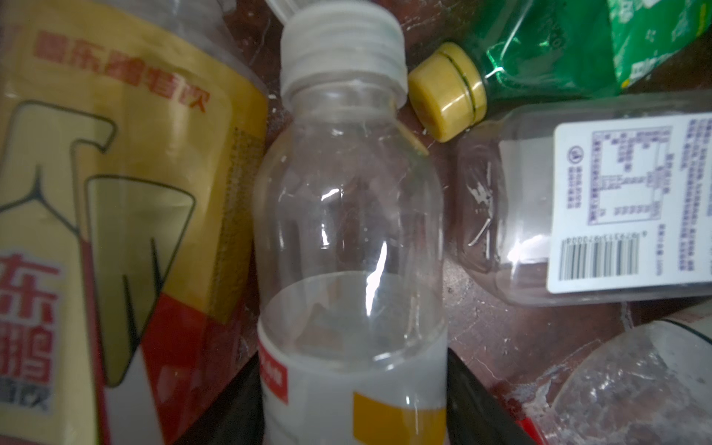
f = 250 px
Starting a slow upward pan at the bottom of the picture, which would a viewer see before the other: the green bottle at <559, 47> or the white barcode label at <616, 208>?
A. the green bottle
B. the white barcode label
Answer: B.
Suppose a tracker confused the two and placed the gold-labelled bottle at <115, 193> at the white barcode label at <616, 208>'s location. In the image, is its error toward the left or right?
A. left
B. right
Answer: B.
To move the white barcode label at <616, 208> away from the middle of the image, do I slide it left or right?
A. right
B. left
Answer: A.
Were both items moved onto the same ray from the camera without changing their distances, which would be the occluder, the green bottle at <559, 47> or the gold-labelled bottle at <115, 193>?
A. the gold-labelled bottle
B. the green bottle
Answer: A.
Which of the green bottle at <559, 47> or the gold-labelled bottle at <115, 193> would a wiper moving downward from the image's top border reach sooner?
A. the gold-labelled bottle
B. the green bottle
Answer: B.
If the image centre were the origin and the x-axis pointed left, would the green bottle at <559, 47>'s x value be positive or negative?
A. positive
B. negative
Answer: B.
